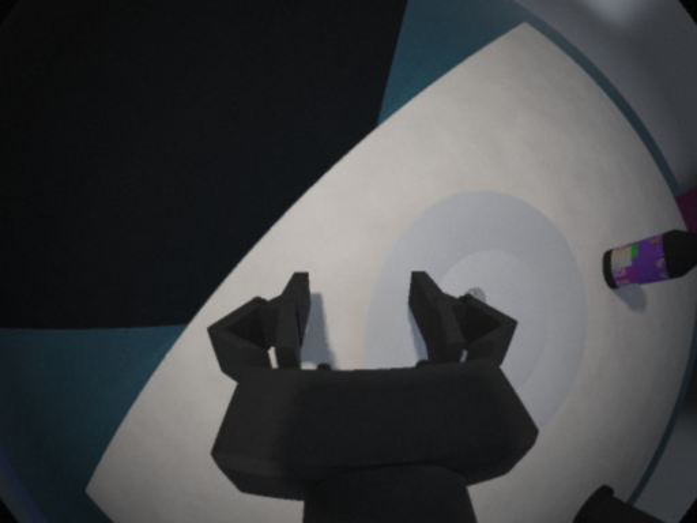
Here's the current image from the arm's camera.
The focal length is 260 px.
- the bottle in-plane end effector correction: Right: 30.4cm and up: 1.7cm.
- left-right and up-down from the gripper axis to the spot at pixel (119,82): Left: 30.7cm and up: 22.5cm.
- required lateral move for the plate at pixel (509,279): Right.
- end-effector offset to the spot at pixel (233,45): Left: 19.1cm, up: 29.7cm and forward: 26.5cm.
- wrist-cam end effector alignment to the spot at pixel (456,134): Right: 10.3cm and up: 11.1cm.
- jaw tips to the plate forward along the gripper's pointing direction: 3.1cm.
